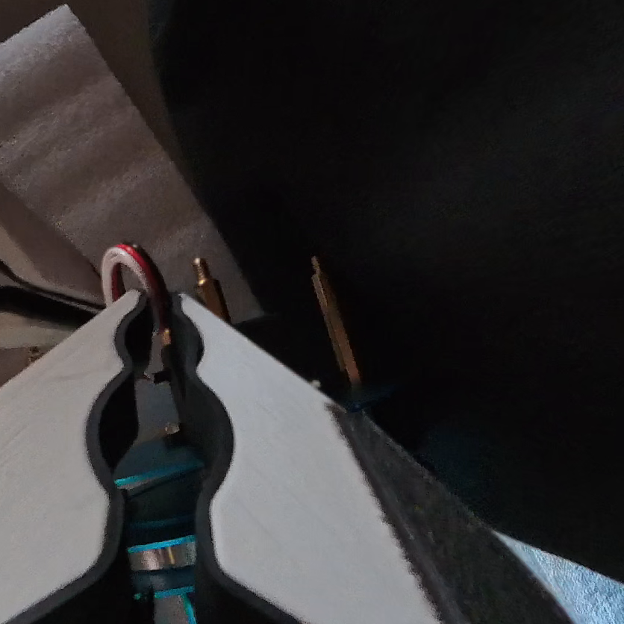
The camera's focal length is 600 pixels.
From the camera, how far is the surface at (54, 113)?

23.7 cm.

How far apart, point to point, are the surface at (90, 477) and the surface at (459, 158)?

11.5 cm.

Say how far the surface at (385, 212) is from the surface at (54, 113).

14.8 cm.

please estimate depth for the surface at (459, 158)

15.5 cm.

